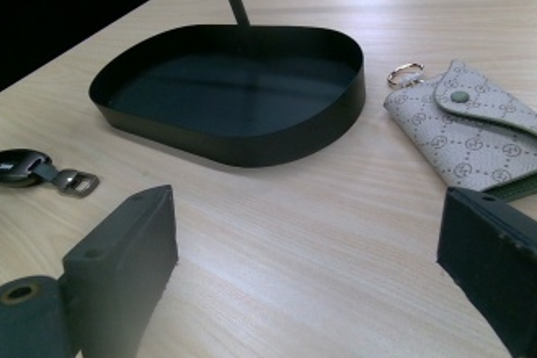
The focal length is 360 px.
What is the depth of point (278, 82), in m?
0.329
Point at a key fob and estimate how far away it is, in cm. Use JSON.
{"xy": [10, 165], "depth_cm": 32.0}
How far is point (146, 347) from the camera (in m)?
0.183
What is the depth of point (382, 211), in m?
0.206
